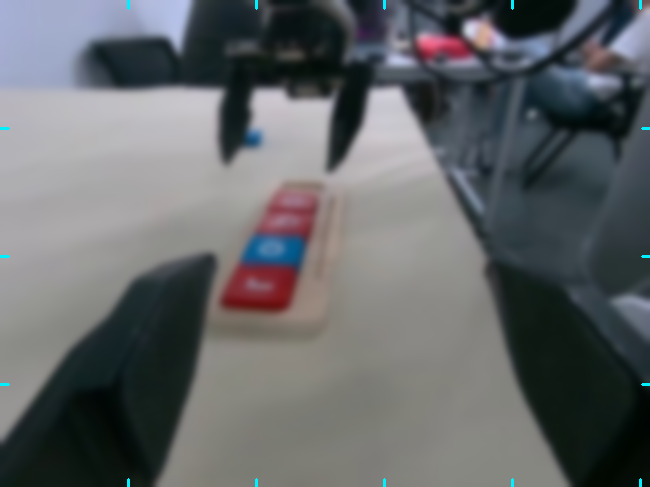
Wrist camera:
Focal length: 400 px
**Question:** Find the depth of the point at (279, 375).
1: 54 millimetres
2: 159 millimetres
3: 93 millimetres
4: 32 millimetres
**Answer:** 2

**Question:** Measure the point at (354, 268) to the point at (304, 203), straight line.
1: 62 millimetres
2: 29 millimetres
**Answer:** 1

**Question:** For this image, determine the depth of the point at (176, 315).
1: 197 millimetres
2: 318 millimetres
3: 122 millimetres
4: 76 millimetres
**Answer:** 4

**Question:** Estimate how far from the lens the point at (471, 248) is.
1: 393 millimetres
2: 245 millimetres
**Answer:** 2

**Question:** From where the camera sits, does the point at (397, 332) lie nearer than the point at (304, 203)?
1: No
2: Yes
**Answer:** 2

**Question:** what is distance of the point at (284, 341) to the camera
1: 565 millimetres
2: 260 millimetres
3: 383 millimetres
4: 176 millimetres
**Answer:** 4

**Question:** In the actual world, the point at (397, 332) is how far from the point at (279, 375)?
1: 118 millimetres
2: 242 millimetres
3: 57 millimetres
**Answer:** 3

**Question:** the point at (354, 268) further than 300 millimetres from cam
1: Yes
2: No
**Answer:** 2

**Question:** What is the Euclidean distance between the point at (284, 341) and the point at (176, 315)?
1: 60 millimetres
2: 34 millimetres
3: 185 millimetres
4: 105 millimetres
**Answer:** 4

